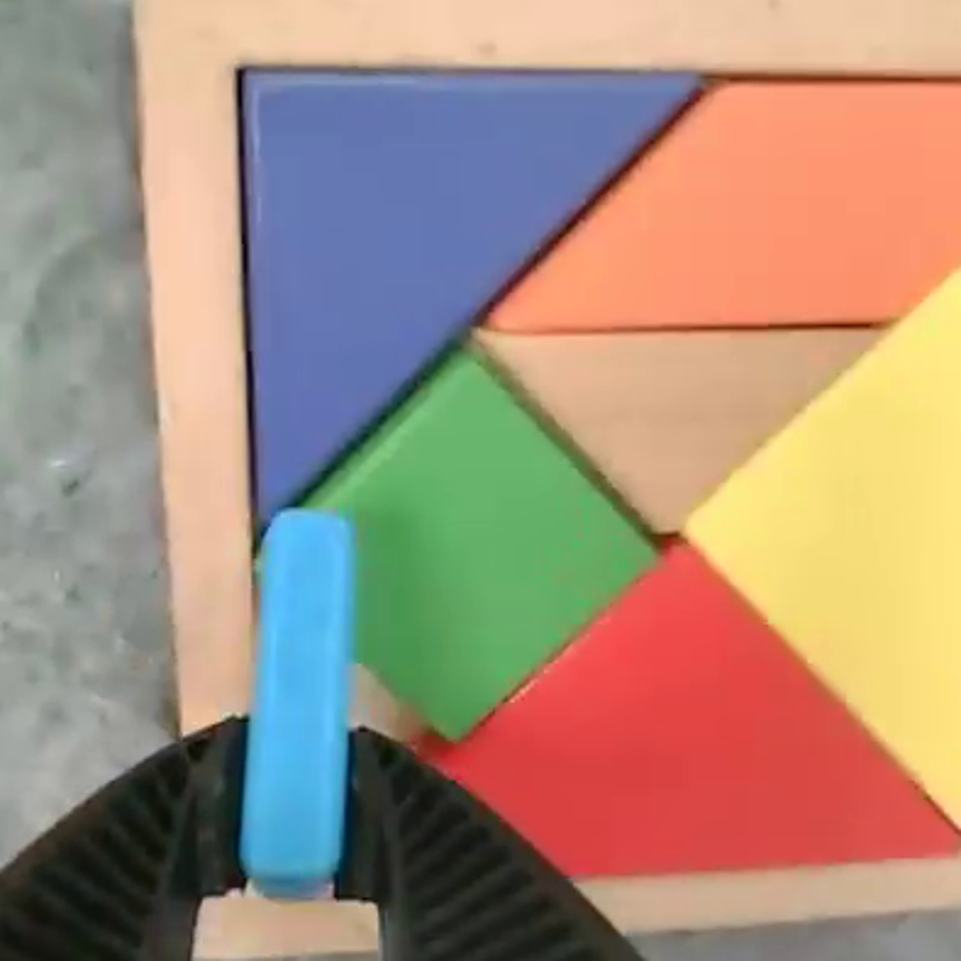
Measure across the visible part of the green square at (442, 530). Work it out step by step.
True size ≈ 3.7 cm
Endpoints: (364, 445), (555, 653)
Size in pixels = sqrt((555 - 364)^2 + (653 - 445)^2) = 282 px
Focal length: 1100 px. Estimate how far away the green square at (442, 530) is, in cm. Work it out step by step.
Depth = focal length * true size / size in pixels = 1100 * 3.7 / 282 = 14.4 cm
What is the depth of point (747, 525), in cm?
14.0
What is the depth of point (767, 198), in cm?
12.8
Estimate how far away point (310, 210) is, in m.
0.123
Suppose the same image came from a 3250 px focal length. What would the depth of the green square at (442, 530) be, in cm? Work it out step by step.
Depth = focal length * true size / size in pixels = 3250 * 3.7 / 282 = 42.6 cm
